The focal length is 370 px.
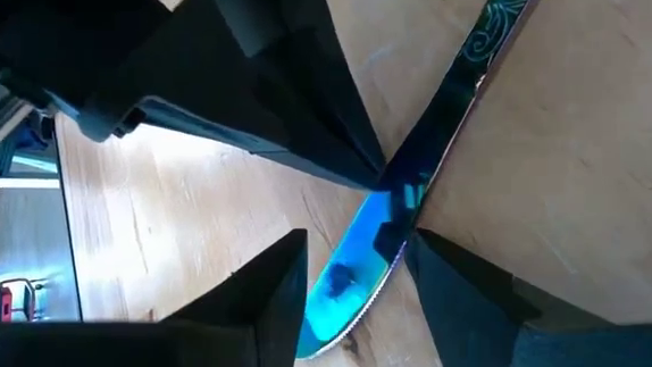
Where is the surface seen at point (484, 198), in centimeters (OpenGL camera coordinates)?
(4.0, -0.4, -9.1)

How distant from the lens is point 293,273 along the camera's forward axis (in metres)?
0.077

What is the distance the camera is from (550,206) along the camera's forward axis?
0.269 feet

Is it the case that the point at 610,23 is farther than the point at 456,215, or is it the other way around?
the point at 456,215

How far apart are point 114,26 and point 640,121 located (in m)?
0.104

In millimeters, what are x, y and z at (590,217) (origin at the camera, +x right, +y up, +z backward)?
(56, -7, -77)

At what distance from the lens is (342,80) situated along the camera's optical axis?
0.093m

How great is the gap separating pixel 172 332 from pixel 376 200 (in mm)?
83

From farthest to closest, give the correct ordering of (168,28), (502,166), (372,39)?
(372,39) > (502,166) > (168,28)

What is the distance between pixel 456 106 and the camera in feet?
0.318

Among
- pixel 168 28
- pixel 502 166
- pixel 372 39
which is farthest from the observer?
pixel 372 39

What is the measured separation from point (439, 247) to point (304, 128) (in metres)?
0.043

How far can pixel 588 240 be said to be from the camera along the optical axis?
7.7 cm

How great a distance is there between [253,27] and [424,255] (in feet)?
0.221

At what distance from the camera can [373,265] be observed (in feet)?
0.361

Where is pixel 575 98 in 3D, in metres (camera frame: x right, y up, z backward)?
(0.055, 0.019, -0.079)

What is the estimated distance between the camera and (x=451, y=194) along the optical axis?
0.097m

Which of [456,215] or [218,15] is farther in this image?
[456,215]

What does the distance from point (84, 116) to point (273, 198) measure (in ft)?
0.265

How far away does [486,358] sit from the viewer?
0.219 feet

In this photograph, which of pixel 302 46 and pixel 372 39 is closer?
pixel 302 46

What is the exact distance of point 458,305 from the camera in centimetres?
7.6

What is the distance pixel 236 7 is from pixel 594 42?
0.253 ft
